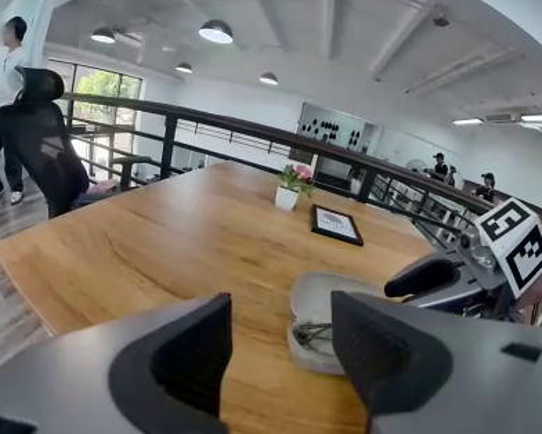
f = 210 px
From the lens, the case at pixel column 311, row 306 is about 29 centimetres away.
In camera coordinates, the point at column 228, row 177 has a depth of 81 centimetres.
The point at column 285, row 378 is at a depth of 21 centimetres.
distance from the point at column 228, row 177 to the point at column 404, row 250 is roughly 68 centimetres
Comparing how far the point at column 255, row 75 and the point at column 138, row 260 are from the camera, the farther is the point at column 255, row 75.
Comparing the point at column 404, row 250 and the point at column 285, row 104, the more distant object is the point at column 285, row 104.
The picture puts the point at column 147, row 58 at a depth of 388 centimetres.
